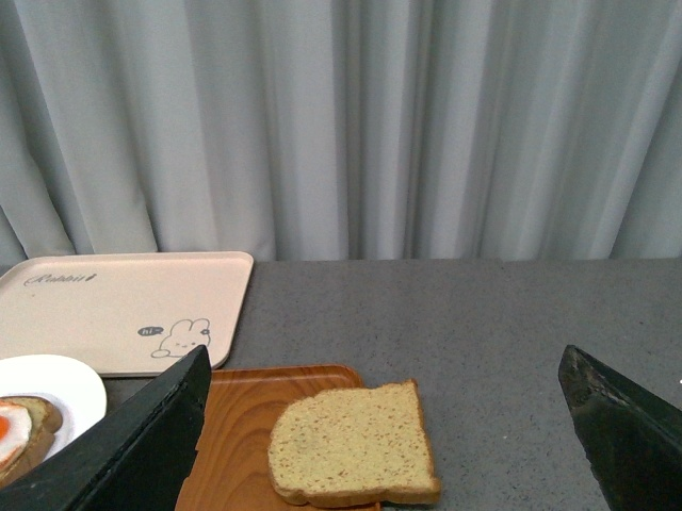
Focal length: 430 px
Move the jaws to point at the orange wood-grain tray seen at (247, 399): how far each way in centimetres? A rough figure will do. Digits only. Count right and up as positive. -> [-11, -29]
Along the gripper's forward direction, how far do the fingertips have left to the orange wood-grain tray in centimetres? A rough figure will do. Digits only. -> 24
Tell me the gap between the fingertips and the fried egg. Use centimetres. A rough figure will do. Digits only. -> 43
